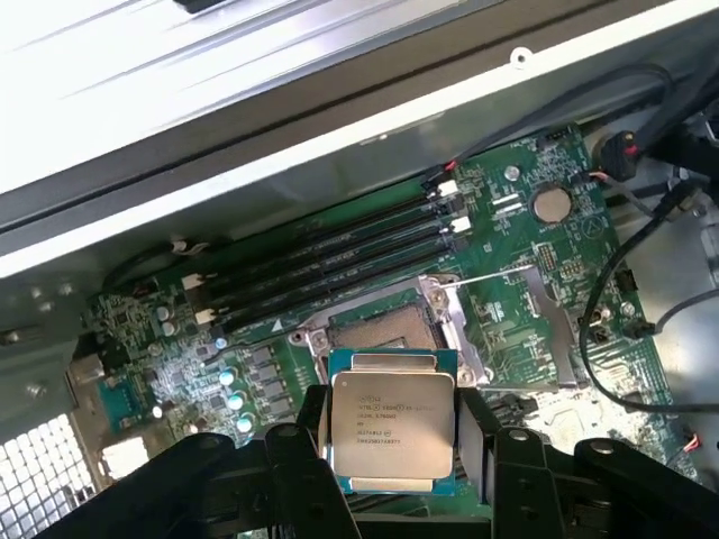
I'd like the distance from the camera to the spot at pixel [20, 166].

~29.0 centimetres.

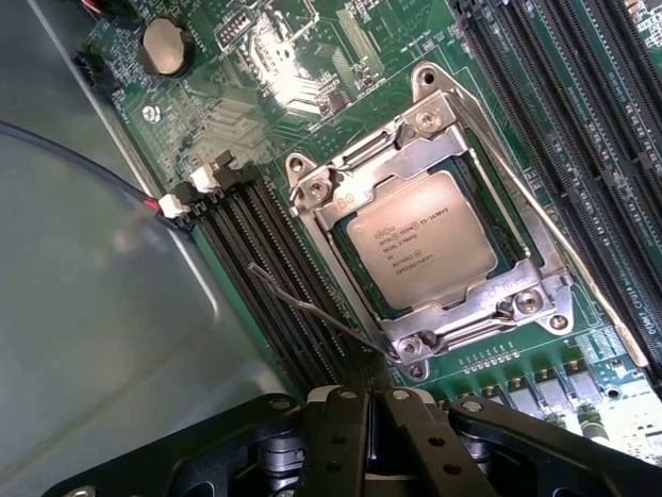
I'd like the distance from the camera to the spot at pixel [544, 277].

~14.1 centimetres.

